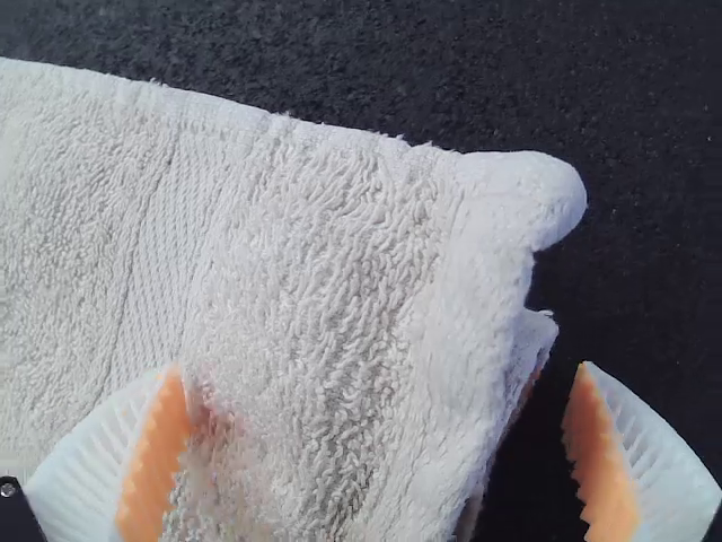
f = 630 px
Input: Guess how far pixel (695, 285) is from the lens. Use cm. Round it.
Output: 11 centimeters
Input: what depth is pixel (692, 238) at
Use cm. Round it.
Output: 12 centimeters
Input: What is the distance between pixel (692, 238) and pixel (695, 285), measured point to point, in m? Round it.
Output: 0.01 meters
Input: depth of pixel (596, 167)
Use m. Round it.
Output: 0.12 meters
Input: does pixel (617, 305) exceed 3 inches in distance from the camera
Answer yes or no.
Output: Yes
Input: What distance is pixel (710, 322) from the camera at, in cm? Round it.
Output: 11 centimeters
